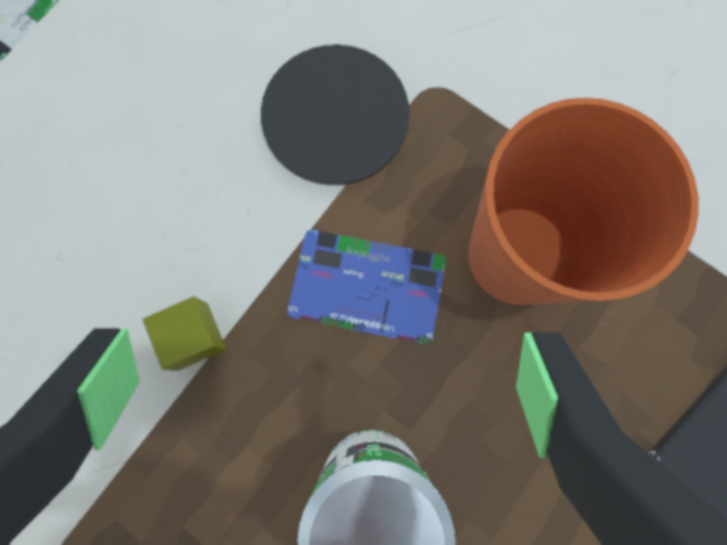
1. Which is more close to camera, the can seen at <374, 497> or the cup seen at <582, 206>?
The can
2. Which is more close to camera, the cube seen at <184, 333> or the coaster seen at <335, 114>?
The cube
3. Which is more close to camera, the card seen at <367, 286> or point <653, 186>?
Point <653, 186>
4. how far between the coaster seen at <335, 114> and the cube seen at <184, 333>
16.1 centimeters
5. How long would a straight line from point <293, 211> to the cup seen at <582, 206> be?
16.6 centimeters
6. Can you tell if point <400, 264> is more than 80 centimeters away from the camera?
No
